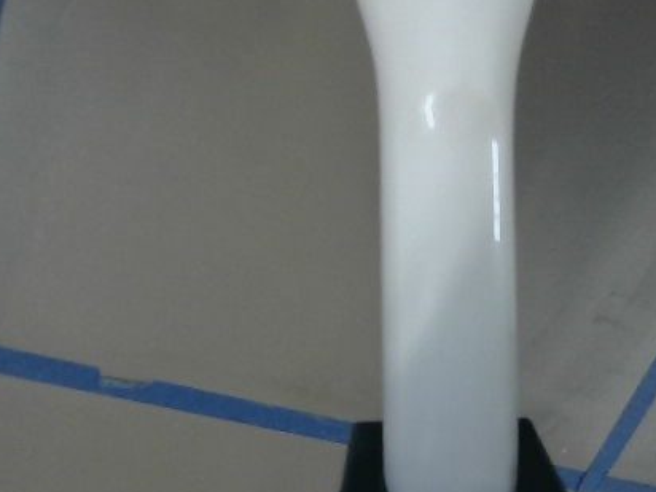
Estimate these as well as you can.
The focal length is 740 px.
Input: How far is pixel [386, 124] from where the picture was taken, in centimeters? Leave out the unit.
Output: 13.1
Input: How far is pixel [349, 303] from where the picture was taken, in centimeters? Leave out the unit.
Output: 23.8
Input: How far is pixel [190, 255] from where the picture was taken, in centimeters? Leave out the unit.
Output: 22.4
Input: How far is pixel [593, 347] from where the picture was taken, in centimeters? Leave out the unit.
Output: 25.8
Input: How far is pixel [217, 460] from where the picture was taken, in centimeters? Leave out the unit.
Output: 26.2
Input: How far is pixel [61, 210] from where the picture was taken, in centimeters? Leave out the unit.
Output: 21.3
